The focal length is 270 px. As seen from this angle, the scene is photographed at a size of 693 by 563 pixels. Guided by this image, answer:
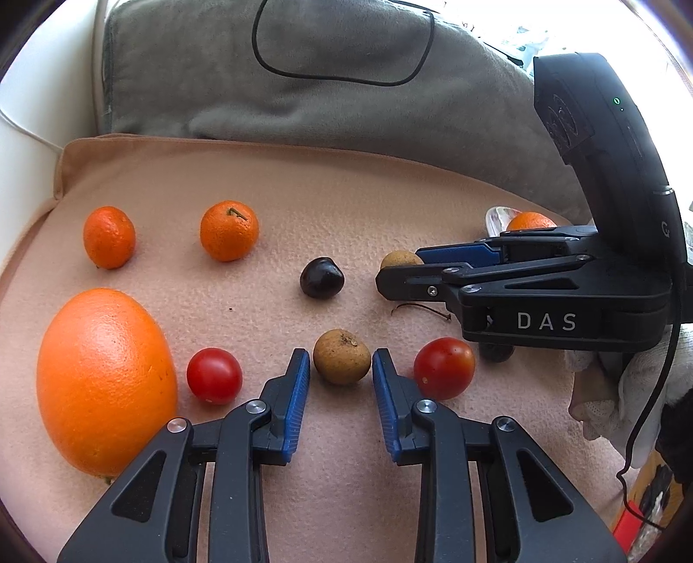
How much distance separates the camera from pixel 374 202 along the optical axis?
22.2 centimetres

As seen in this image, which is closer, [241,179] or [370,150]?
[241,179]

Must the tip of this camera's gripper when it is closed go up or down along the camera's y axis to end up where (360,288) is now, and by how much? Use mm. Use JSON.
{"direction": "up", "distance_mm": 35}

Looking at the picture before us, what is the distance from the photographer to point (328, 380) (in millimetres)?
115

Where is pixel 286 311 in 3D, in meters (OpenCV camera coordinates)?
(-0.030, 0.012, 0.141)

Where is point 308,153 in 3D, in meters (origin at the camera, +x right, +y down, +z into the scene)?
(-0.034, -0.136, 0.243)

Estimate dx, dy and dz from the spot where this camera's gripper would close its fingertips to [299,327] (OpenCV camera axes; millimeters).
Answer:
(-22, -14, 6)

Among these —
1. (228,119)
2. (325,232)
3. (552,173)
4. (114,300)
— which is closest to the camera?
(114,300)

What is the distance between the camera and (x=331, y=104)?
206mm

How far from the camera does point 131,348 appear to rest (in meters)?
0.067

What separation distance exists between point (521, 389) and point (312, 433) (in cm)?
13.5

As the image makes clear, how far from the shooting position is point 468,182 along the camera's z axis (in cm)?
28.8

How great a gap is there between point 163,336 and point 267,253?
88mm

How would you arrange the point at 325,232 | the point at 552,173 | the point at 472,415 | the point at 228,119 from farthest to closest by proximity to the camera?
1. the point at 552,173
2. the point at 228,119
3. the point at 325,232
4. the point at 472,415

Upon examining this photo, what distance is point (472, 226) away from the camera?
0.243m

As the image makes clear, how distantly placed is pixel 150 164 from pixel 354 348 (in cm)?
25.4

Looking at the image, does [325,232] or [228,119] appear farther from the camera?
[228,119]

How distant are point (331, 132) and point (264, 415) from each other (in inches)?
9.50

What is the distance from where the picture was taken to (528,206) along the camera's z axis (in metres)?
0.323

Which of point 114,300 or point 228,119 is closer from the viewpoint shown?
point 114,300

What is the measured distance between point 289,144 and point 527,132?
290mm

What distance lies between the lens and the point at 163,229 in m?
0.153

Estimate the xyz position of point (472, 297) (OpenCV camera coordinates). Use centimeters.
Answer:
(4.5, 0.3, 8.5)

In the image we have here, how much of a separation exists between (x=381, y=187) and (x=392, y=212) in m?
0.038

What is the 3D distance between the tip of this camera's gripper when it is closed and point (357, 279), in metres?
0.054

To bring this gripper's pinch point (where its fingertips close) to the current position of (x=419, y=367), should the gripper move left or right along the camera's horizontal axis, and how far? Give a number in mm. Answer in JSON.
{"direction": "right", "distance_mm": 38}

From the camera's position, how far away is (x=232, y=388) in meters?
0.098
